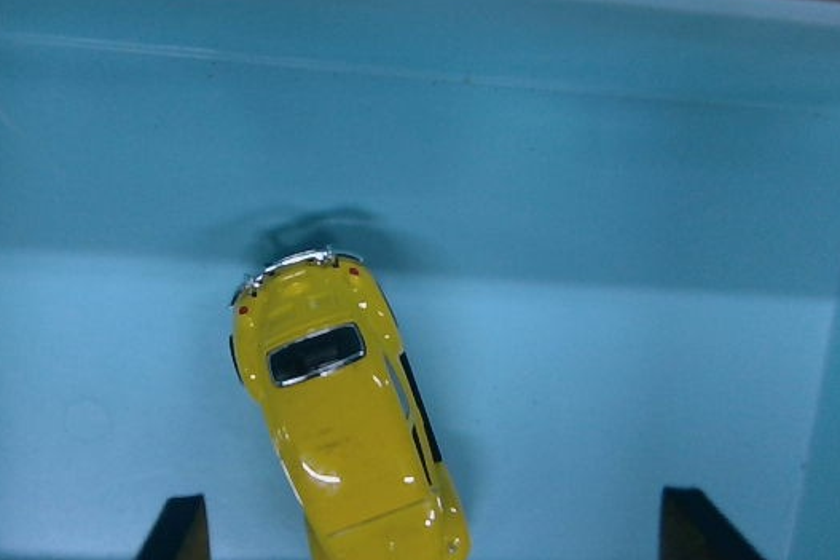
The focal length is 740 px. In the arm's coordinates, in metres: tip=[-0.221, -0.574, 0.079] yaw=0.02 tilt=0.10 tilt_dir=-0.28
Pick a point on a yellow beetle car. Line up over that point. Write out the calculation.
Yellow beetle car: at (316, 345)
Going straight down, the gripper lands at: (408, 445)
Error right in the image ≈ -0.023 m
Error up in the image ≈ 0.028 m
Image right, in the arm's axes = (cos(yaw), sin(yaw)) = (cos(0.02), sin(0.02)) = (1.000, 0.020)
Image up, in the arm's axes = (-sin(yaw), cos(yaw)) = (-0.020, 1.000)
Move = error right × image right + error up × image up = -0.023 × (1.000, 0.020) + 0.028 × (-0.020, 1.000) = (-0.024, 0.028) m
New position = tip + move = (-0.221, -0.574) + (-0.024, 0.028) = (-0.245, -0.546) m
Length of the move = √((-0.024)² + 0.028²) = 0.037 m
Already lined up (within 0.02 m)? 0.037 ≥ 0.02, so no
